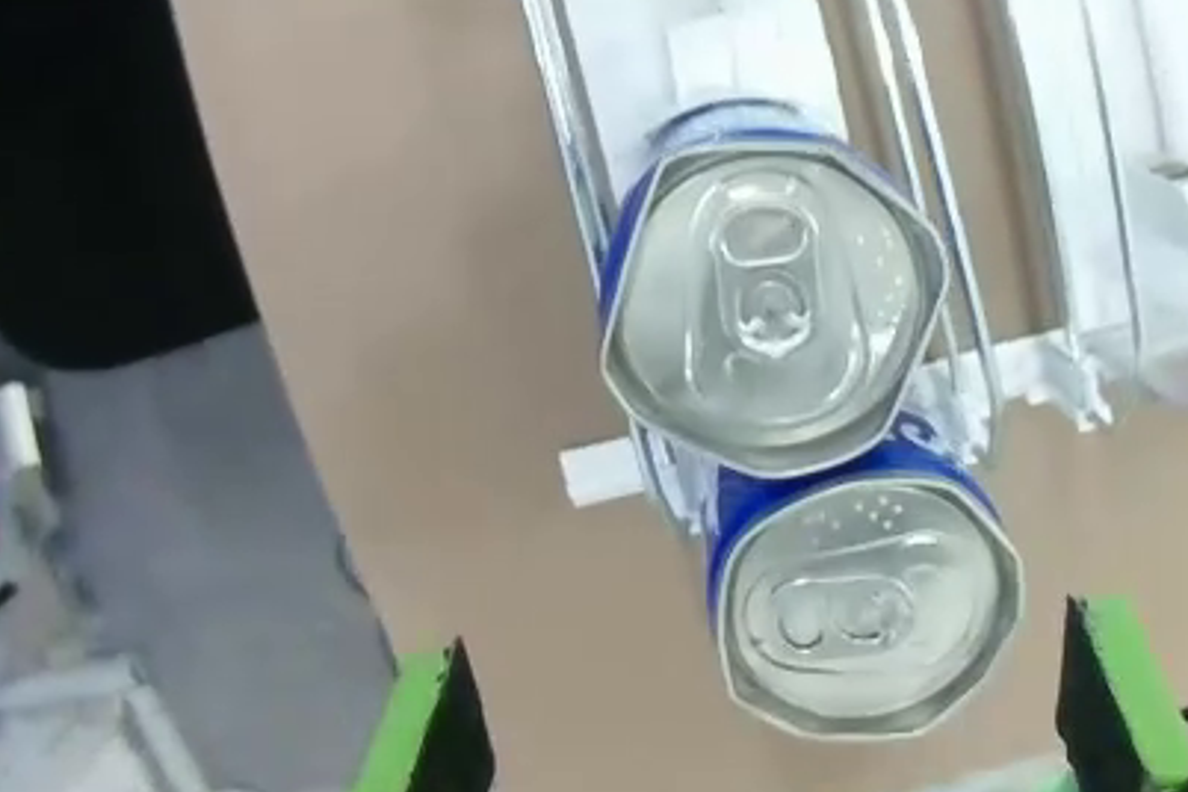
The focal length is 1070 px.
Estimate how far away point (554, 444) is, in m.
0.310
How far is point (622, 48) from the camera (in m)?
0.275
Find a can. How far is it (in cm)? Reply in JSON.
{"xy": [772, 282], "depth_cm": 15.5}
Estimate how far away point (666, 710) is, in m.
0.337
